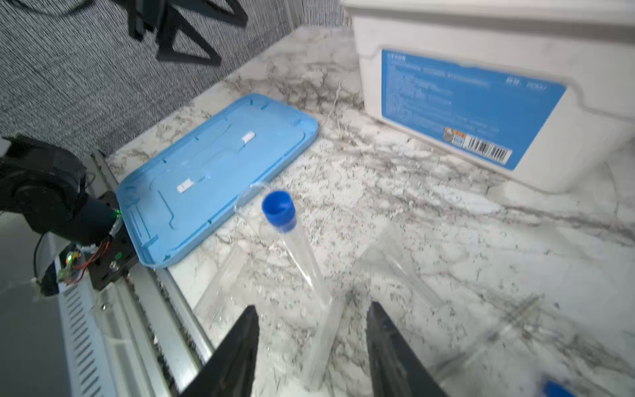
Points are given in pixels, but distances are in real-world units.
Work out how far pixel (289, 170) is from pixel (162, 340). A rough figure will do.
26 centimeters
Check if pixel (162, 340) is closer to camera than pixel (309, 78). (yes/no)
yes
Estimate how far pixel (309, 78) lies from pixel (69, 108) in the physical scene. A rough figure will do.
54 centimeters
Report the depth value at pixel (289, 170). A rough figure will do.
36 centimeters
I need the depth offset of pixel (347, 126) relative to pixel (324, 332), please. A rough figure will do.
18 centimeters
